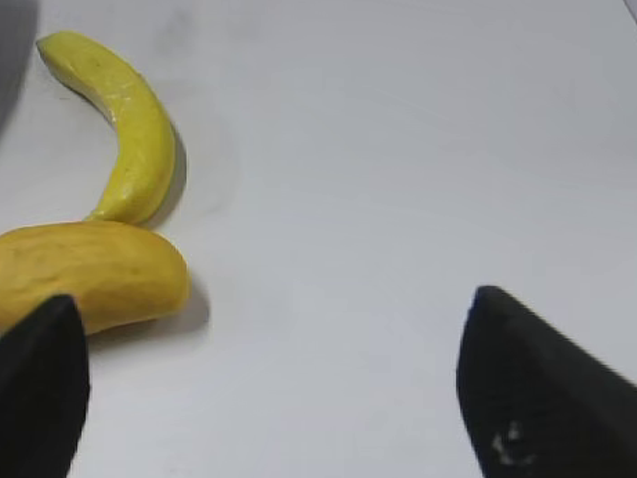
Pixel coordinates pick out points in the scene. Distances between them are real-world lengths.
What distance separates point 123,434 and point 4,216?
0.589ft

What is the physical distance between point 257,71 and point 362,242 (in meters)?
0.181

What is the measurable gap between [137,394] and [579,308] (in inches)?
9.39

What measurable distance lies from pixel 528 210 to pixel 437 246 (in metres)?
0.061

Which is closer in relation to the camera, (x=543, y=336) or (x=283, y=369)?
(x=543, y=336)

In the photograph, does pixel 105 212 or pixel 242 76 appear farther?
pixel 242 76

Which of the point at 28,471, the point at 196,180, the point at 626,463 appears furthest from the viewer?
the point at 196,180

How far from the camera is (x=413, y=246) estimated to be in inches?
15.91

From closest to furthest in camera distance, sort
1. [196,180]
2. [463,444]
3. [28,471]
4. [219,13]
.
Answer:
[28,471] → [463,444] → [196,180] → [219,13]

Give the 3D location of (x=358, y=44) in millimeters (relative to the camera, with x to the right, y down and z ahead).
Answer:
(31, -150, 518)

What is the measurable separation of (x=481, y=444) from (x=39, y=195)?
0.392 meters

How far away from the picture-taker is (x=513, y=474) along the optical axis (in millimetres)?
104

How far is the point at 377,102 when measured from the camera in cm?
48.1

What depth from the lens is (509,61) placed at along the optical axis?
0.495 metres

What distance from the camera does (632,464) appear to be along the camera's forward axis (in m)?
0.072

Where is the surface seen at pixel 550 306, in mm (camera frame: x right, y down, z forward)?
(124, 36, 375)

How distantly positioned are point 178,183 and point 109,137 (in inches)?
2.44

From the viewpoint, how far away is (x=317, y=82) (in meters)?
0.499

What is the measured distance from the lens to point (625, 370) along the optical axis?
350 mm

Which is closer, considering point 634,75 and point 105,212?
point 105,212

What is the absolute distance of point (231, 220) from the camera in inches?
16.87

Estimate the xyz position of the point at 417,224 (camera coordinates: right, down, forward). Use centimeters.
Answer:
(6.0, -0.9, 41.4)

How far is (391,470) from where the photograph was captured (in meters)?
0.325
